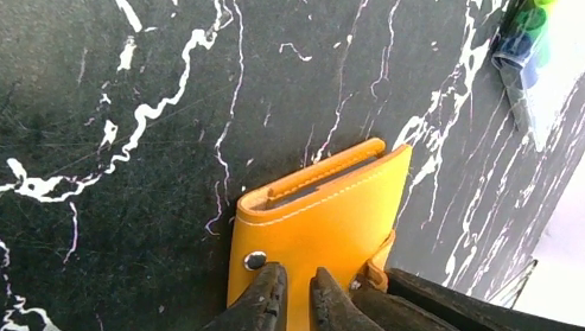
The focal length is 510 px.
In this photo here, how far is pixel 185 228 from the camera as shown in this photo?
12.5cm

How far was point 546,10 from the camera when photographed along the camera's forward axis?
22.4cm

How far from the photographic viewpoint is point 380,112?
0.177 meters

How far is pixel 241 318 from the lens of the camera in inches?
3.80

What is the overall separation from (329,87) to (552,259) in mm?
678

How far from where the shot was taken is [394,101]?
182mm

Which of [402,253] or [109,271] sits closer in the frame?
[109,271]

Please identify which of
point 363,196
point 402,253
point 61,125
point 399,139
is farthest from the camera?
point 402,253

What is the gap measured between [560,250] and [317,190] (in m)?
0.665

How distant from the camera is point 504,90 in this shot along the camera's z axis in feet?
0.899

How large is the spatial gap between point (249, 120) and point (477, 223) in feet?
0.911

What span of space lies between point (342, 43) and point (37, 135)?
3.32 inches

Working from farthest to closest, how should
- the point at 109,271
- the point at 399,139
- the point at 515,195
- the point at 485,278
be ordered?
the point at 485,278
the point at 515,195
the point at 399,139
the point at 109,271

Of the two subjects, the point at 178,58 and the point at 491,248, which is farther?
the point at 491,248

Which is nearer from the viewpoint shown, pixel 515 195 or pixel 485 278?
pixel 515 195

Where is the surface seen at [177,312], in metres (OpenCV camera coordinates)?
(-0.031, 0.040, 0.136)

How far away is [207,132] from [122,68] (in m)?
0.027

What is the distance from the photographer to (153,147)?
0.352 feet

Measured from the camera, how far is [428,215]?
0.266 metres

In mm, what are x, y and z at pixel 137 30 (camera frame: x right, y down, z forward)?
(-28, -24, 94)

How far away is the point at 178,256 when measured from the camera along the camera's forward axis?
127 mm

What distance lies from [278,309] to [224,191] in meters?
0.033

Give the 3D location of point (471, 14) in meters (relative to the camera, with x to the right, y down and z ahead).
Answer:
(0.069, -0.058, 0.201)
